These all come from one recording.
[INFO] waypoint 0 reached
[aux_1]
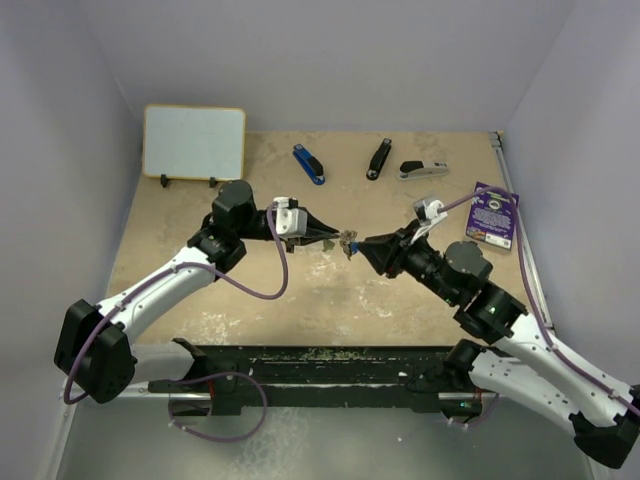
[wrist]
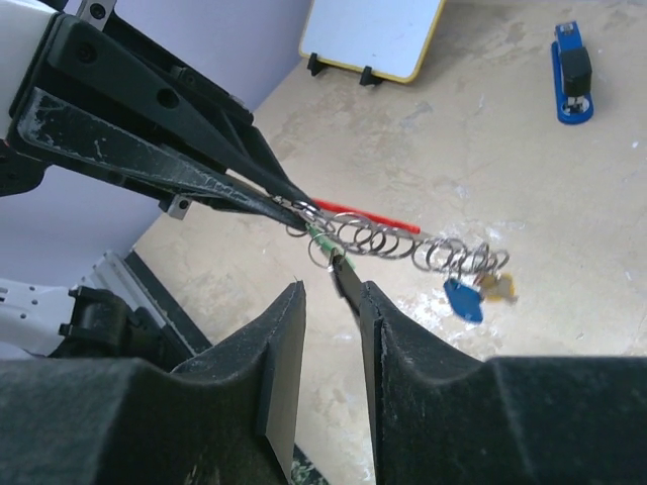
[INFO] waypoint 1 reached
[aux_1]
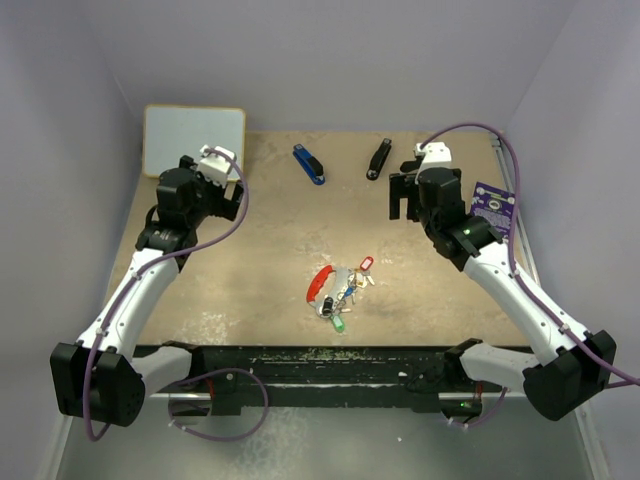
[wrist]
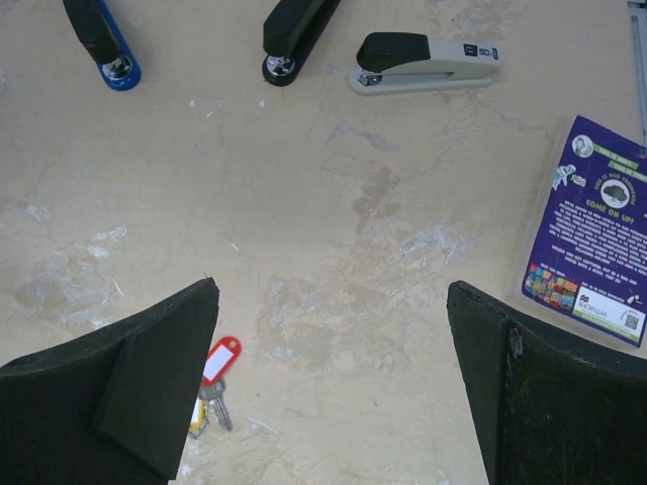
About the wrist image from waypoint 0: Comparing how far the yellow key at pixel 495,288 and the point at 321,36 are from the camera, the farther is the point at 321,36.
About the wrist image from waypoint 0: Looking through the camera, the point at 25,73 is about 154 mm away.
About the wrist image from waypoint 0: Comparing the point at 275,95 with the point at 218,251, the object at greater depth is the point at 275,95.
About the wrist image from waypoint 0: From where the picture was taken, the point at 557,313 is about 370 mm away.
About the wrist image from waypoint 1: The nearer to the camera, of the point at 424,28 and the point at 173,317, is the point at 173,317.
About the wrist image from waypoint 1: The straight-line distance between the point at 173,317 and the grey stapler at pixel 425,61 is 358 mm.
